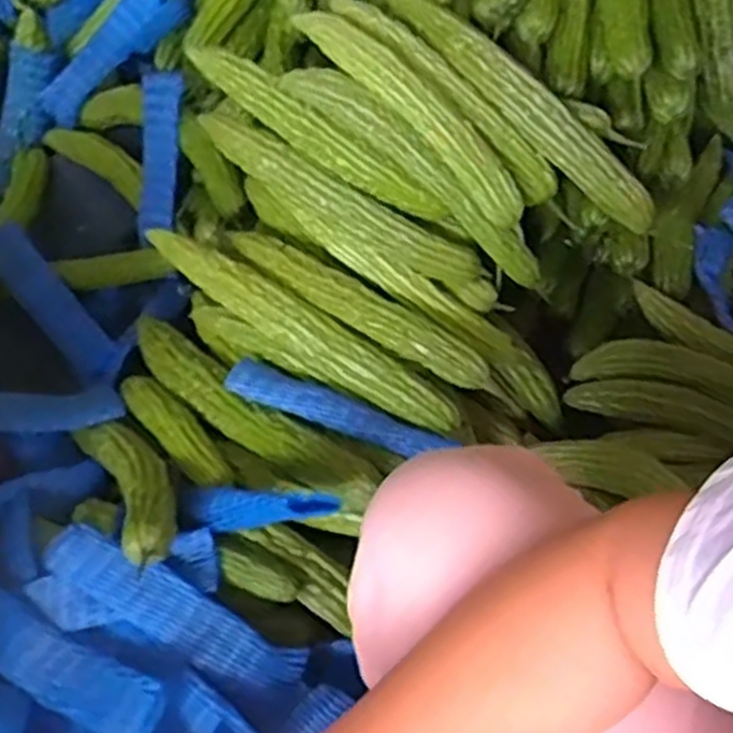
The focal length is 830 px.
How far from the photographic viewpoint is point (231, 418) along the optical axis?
2.733ft

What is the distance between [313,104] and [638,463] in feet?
1.510

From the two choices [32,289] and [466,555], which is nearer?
[466,555]

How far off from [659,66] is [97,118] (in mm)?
687

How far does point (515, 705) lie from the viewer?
0.389m

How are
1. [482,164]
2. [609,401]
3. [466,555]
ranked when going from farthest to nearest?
1. [609,401]
2. [482,164]
3. [466,555]

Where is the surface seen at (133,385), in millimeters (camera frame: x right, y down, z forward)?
(-246, 20, 898)

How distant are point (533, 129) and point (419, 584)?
484mm

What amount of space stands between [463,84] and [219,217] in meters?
0.345

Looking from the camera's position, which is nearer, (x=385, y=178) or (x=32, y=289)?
(x=385, y=178)

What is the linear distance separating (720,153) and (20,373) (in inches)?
37.58

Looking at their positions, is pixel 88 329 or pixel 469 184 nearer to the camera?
pixel 469 184

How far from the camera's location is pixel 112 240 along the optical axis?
1.036 meters

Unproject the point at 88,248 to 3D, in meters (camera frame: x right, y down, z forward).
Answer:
(-0.336, -0.143, 1.032)

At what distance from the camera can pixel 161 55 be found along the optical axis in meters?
1.071

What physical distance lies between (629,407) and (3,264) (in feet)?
2.429

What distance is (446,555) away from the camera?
18.32 inches

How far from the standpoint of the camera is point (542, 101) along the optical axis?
0.765m

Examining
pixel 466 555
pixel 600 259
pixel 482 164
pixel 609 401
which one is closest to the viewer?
pixel 466 555

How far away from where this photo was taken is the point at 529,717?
385 mm

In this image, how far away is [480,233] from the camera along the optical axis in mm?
803

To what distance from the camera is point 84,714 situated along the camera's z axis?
69.0cm

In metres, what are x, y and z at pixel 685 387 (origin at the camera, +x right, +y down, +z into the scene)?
(0.326, 0.021, 0.828)
